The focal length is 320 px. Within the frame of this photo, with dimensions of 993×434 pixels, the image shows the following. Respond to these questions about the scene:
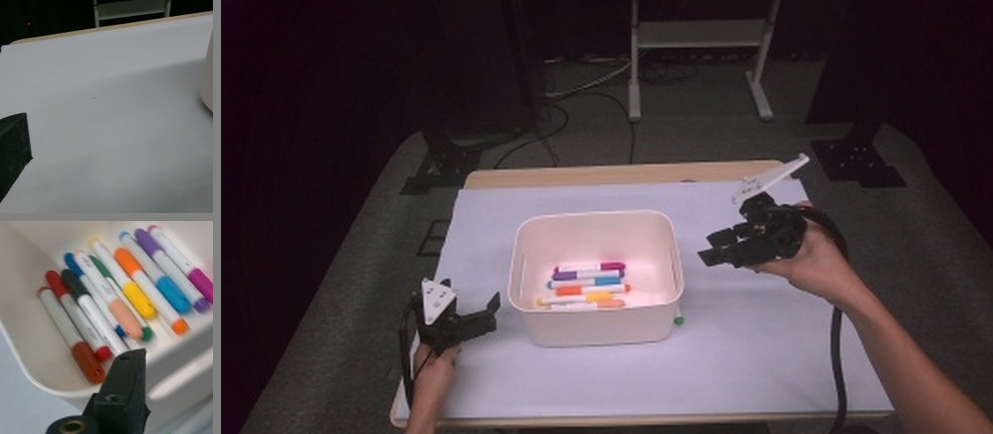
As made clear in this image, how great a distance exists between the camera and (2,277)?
0.26m

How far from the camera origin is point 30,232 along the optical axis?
1.213 feet

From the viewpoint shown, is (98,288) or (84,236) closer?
(98,288)

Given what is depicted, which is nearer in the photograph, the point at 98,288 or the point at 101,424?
the point at 101,424

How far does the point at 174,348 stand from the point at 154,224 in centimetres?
26.8

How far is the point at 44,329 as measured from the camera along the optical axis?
0.28 metres

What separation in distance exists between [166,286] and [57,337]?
0.12m

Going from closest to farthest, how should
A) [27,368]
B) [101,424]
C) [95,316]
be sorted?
1. [101,424]
2. [27,368]
3. [95,316]

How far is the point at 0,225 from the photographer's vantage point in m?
0.34

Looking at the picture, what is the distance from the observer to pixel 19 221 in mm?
357

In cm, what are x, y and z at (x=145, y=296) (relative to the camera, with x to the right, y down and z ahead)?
(4.1, -3.3, 33.2)

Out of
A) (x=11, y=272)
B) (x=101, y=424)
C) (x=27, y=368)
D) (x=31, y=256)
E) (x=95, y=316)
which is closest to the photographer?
(x=101, y=424)

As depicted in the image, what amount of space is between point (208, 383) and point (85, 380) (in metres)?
0.12

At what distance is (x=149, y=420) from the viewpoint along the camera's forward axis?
0.23 metres

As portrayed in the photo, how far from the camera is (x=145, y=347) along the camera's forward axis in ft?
1.03

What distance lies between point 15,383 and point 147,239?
0.21m

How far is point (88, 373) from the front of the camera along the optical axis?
0.994 ft

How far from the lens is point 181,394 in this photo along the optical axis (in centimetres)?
22.0

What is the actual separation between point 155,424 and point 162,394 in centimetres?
6.1

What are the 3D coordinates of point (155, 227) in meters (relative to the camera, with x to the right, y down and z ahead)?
(0.058, -0.117, 0.375)

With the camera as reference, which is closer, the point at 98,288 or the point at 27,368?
the point at 27,368

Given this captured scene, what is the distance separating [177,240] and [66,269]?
0.13 meters

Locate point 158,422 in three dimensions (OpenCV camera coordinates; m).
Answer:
(0.042, 0.078, 0.251)
